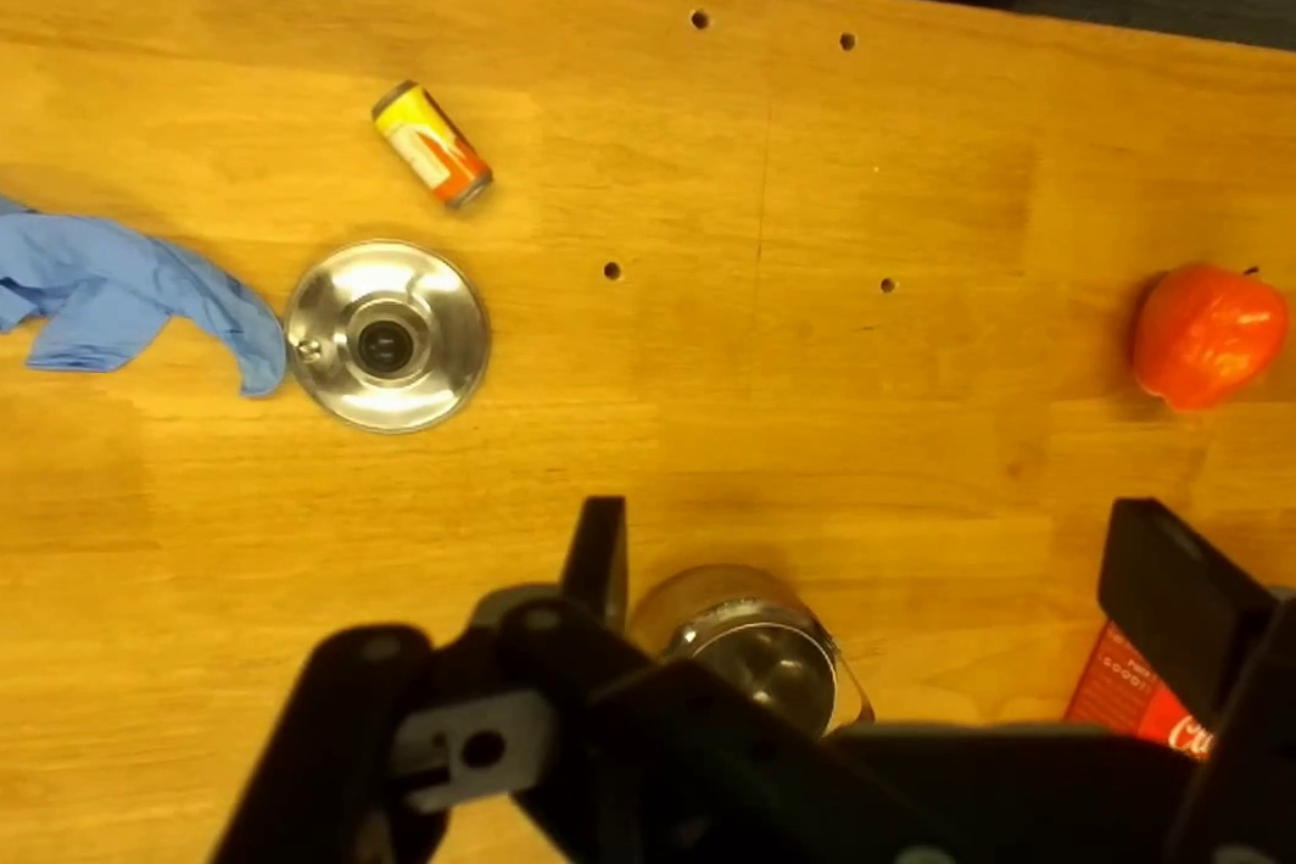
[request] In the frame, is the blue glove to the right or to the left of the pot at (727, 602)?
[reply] left
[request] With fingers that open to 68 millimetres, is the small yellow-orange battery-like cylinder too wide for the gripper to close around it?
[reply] no
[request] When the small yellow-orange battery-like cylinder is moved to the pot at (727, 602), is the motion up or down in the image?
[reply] down
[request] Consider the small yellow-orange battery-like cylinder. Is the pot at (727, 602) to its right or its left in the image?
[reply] right
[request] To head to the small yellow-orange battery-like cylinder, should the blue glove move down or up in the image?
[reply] up
